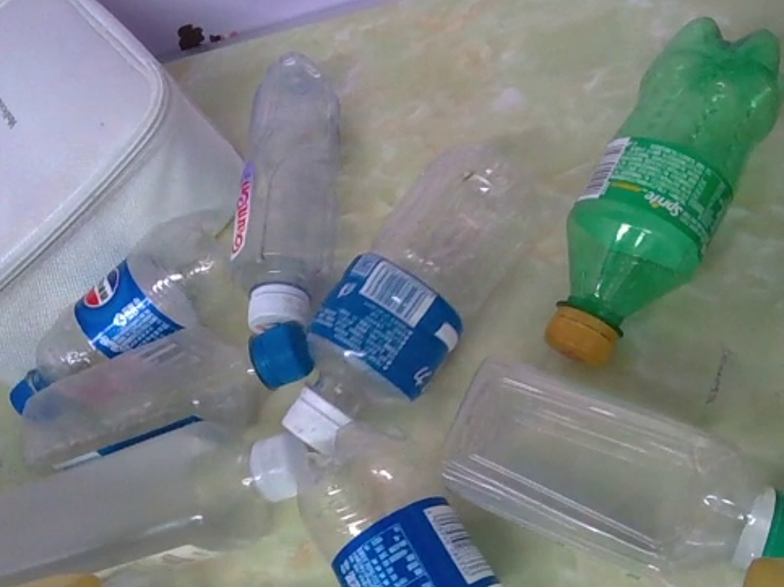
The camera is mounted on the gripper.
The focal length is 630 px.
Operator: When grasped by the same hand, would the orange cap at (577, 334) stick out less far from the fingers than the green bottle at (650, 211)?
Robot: Yes
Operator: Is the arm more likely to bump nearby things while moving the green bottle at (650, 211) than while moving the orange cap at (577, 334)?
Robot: Yes
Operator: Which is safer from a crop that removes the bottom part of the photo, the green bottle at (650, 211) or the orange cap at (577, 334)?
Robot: The green bottle
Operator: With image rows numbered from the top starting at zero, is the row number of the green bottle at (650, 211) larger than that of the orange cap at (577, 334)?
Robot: No
